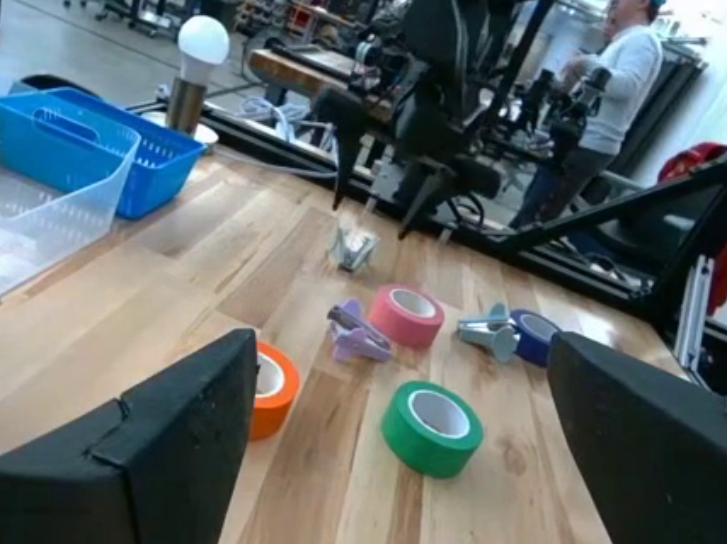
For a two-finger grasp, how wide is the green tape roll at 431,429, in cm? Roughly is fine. About 6 cm.
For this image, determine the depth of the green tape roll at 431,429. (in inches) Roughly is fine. 13 in from the camera.
